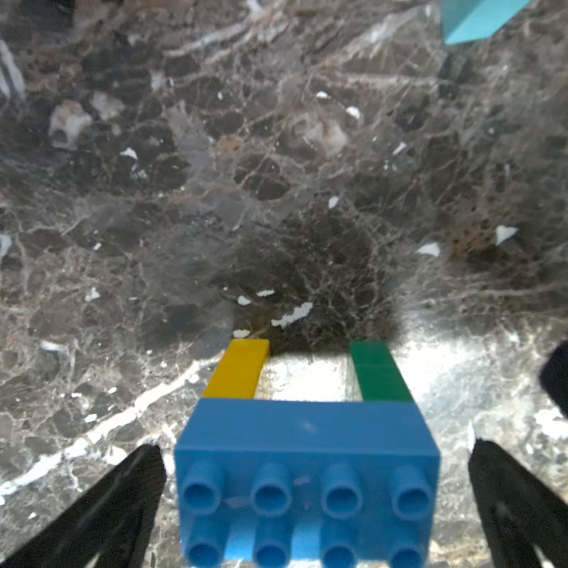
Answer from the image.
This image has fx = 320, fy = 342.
What is the green brick seen at (381,374)'s position relative to the fingertips, in the tool frame? Answer in centimetres. Round it.
2 centimeters right, then 1 centimeter up, then 2 centimeters forward

vertical offset of the blue brick seen at (308,432) from the tool axis in the gripper's own frame? Answer in centimetres. Round it.
2 centimeters up

Would a 3.6 centimeters advance of the TCP along its approach vector fall short of the yellow brick seen at (235,368)? Reply YES or NO.
NO

Relative to my gripper, is the yellow brick seen at (235,368) on the left or the right?
Left

Range to the blue brick seen at (308,432)? Answer in centimetres. Round it.
~8 centimeters

